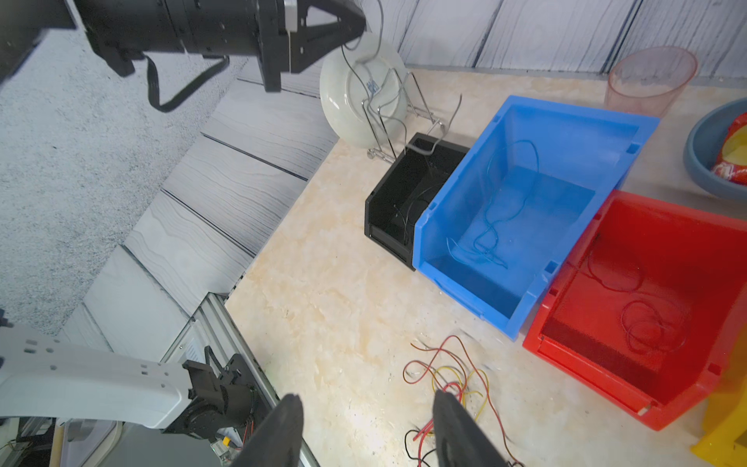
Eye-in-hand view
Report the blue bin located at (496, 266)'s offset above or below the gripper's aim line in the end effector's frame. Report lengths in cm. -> It's 9.9 cm down in the gripper's frame.
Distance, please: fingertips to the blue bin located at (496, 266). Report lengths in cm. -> Estimated at 33.1 cm.
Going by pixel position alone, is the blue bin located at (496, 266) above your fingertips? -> Yes.
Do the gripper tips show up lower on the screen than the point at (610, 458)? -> No.
